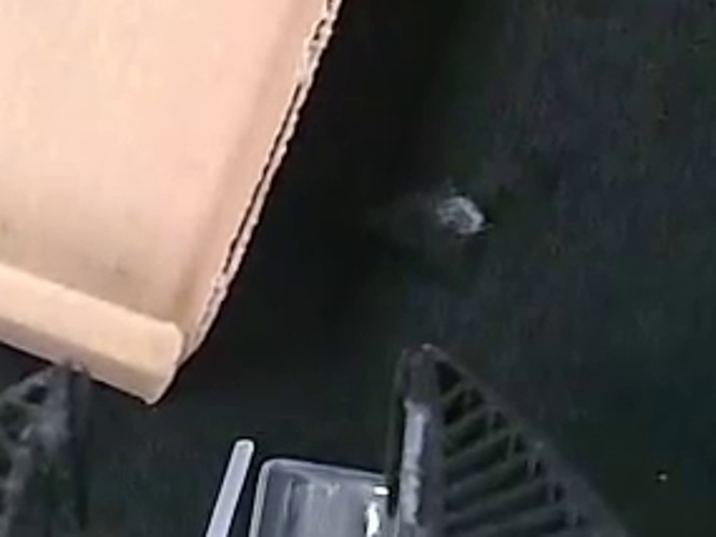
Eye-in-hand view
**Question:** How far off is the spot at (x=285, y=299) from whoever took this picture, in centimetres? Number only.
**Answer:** 20.0

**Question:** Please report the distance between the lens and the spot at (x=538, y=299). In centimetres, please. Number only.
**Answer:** 20.9

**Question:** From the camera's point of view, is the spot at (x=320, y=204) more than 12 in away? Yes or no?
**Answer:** no

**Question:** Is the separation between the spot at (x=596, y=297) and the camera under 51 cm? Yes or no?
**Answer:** yes

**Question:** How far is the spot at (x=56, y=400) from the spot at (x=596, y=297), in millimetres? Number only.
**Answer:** 117

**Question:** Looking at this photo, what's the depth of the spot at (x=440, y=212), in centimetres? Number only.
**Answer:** 20.8

